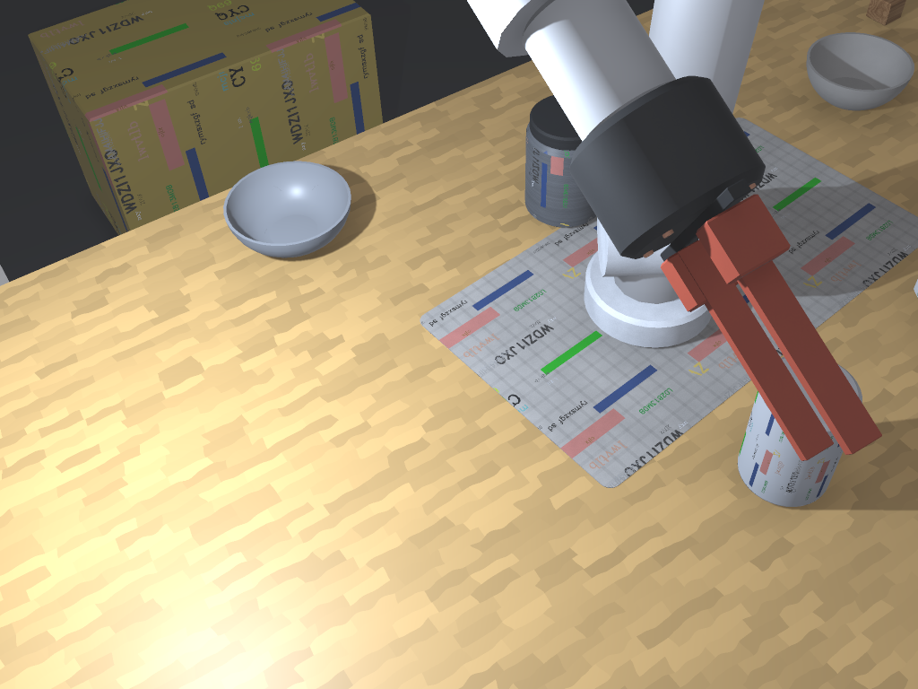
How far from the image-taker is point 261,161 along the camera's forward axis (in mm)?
2264

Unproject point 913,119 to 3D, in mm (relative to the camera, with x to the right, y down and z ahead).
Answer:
(509, -252, 1141)

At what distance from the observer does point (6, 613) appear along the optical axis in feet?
2.57

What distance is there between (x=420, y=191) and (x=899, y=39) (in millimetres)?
636

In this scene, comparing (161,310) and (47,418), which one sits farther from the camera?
(161,310)

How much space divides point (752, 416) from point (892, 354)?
0.21 metres

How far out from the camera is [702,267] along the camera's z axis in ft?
1.54

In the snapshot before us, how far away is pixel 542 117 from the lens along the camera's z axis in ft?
3.21

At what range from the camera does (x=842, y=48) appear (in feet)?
3.88

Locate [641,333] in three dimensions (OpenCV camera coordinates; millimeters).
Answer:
(164, -10, 918)

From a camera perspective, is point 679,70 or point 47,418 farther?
point 47,418

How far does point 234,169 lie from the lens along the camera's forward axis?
2236mm

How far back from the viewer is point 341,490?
846mm

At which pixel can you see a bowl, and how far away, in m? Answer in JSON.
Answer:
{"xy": [288, 208], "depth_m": 1.073}

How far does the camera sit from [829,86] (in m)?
1.12

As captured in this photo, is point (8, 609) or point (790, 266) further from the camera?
point (790, 266)

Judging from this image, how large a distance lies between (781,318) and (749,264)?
0.093 ft

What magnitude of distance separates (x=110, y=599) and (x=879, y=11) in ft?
3.62
